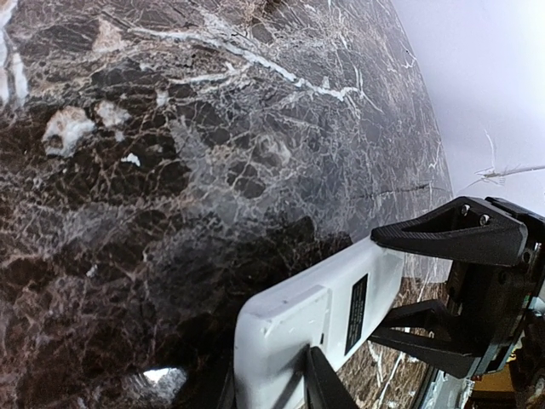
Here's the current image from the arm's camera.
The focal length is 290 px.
<question>What's the z-distance of point (x=450, y=181) from the camera?</question>
<answer>51.9 cm.</answer>
<question>Let me know whether point (x=125, y=360) is farther from the camera than 3 cm. (Y/N)</question>
<answer>Y.</answer>
<question>At what distance from the camera does point (x=461, y=48) appear?</question>
<answer>45.3 cm.</answer>
<question>Compute the depth of point (x=88, y=272) in camera coordinates.</question>
<answer>6.9 cm.</answer>
<question>Given point (x=500, y=313) and point (x=69, y=300), return the one closer to the camera.</question>
<answer>Point (x=69, y=300).</answer>
<question>How far away from the viewer does point (x=411, y=61) sit?</question>
<answer>43.6 cm.</answer>
